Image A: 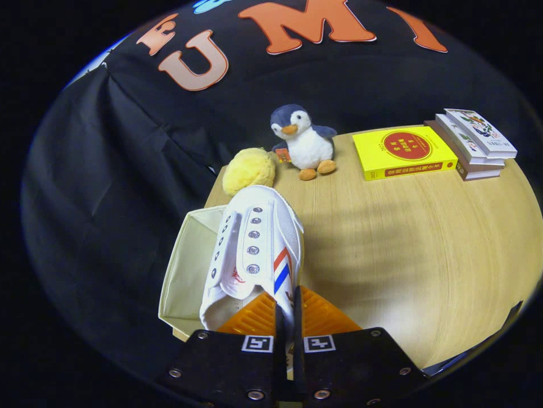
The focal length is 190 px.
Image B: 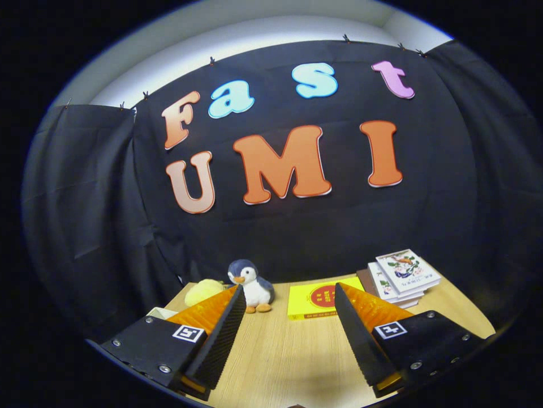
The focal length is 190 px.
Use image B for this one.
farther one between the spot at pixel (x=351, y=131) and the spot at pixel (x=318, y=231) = The spot at pixel (x=318, y=231).
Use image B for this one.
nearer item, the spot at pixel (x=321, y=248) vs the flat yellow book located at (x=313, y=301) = The flat yellow book located at (x=313, y=301).
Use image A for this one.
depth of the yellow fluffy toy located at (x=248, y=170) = 18.6 inches.
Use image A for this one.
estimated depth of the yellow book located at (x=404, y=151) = 13.9 inches.
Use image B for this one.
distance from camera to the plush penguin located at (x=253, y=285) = 21.5 inches.
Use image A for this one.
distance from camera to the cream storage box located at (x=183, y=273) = 12.7 inches.
